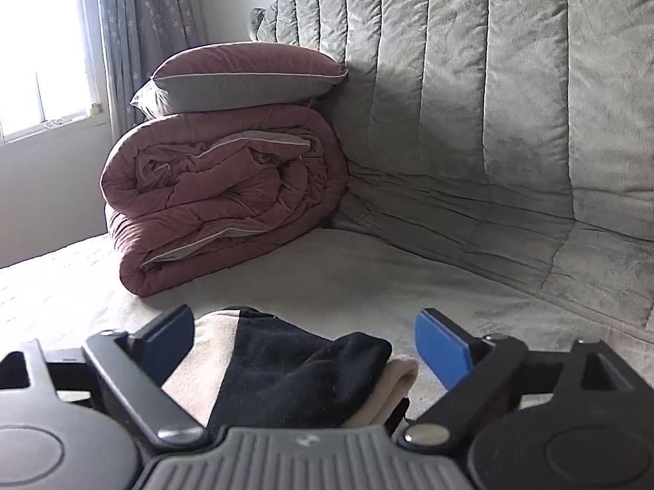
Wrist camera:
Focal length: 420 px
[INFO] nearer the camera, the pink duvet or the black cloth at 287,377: The black cloth.
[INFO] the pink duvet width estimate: 30.5 cm.
